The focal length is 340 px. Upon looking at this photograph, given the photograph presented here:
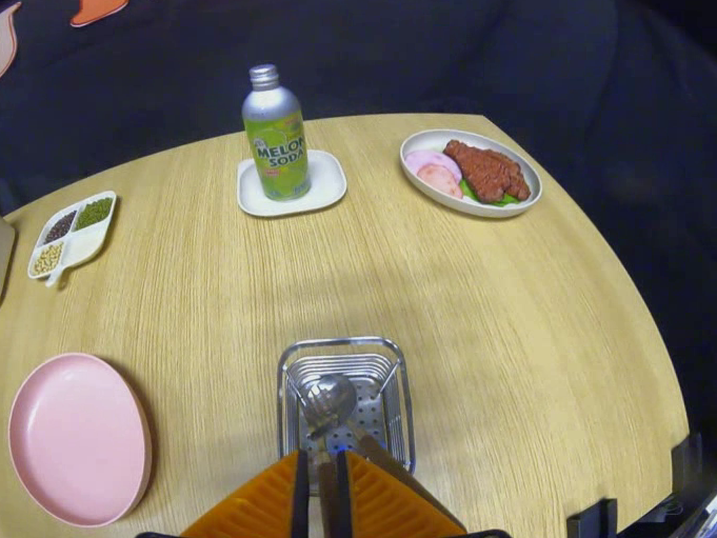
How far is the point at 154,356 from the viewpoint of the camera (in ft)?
0.950

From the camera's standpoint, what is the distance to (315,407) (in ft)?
0.807

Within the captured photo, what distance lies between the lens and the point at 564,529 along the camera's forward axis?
0.601ft

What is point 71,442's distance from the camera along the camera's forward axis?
0.213 metres

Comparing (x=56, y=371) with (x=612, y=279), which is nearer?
(x=56, y=371)

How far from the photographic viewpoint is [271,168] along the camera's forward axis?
37.3 cm

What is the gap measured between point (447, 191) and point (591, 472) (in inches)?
15.69

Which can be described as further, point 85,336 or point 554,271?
point 554,271

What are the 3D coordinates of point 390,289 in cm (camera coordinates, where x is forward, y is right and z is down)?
(34.5, 3.2, 2.2)

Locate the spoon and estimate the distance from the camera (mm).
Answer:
[327, 401], 250 mm

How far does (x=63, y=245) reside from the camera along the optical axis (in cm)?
37.8

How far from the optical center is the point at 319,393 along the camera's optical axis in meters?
0.254

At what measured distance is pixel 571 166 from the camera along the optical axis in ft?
2.570

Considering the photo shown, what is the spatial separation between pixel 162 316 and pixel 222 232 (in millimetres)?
140

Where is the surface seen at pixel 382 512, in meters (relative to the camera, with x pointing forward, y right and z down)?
(0.081, 0.010, 0.085)

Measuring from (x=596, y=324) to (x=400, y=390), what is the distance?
0.252 m

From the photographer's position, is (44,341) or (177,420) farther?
(44,341)

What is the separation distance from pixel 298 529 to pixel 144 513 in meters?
0.261
